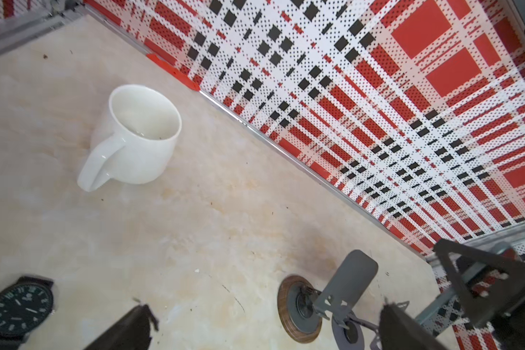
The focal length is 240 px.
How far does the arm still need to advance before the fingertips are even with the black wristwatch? I'd say 74 mm.
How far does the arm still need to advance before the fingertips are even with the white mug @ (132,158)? I'd say 196 mm.
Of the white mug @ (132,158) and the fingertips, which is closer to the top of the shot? The white mug @ (132,158) is nearer the top of the shot than the fingertips.
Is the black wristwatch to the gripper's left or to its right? Left!
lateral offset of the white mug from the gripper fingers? It comes to 150 mm left.
